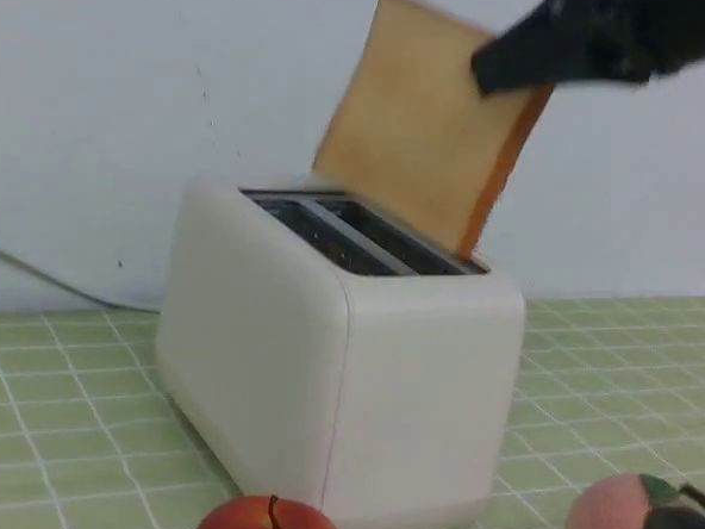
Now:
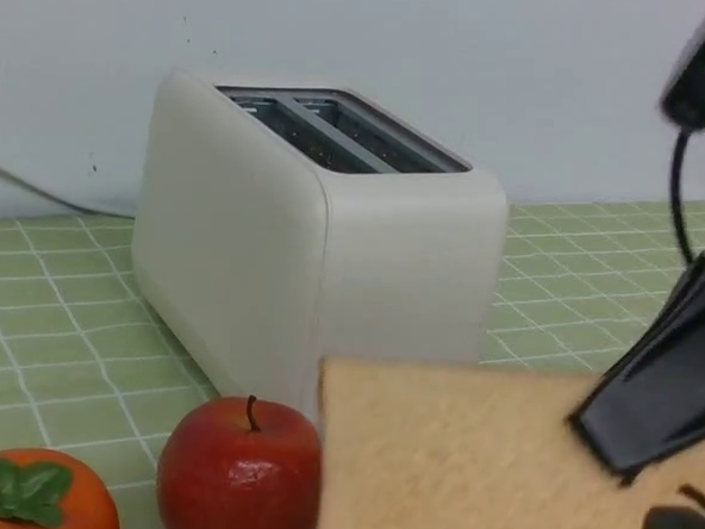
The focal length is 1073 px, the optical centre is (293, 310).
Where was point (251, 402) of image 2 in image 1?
[273, 501]
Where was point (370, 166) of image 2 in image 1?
[391, 268]
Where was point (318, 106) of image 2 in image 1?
[339, 208]
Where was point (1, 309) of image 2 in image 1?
[26, 404]
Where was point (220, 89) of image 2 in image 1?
[245, 193]
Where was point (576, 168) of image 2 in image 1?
[593, 264]
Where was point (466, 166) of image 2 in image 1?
[484, 268]
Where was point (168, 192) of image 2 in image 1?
[192, 290]
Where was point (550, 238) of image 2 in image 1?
[568, 334]
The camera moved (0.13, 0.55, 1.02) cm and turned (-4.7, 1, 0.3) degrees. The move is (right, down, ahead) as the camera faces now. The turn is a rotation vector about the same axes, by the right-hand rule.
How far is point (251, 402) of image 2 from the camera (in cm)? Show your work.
Match in image 1: (273, 501)
Lens distortion: small
With the camera's turn undone = (273, 501) rotated by (4.7, -1, -0.3) degrees = (255, 412)
Disparity in y = 412 - 402 = 10 px
Pixels from centre = 412 - 310 = 102 px
Depth = (focal length * move down - pixels from centre * move ahead) / disparity = (1073 * 0.55 - 102 * 1.02) / 10 = (590.15 - 104.04) / 10 = 486.11 / 10 = 48.6 cm
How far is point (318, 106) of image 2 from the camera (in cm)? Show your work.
Match in image 1: (339, 208)
Lens distortion: small
With the camera's turn undone = (339, 208) rotated by (4.7, -1, -0.3) degrees = (320, 118)
Disparity in y = 118 - 106 = 12 px
Pixels from centre = 118 - 310 = -192 px
Depth = (focal length * move down - pixels from centre * move ahead) / disparity = (1073 * 0.55 - (-192) * 1.02) / 12 = (590.15 - (-195.84)) / 12 = 785.99 / 12 = 65.5 cm
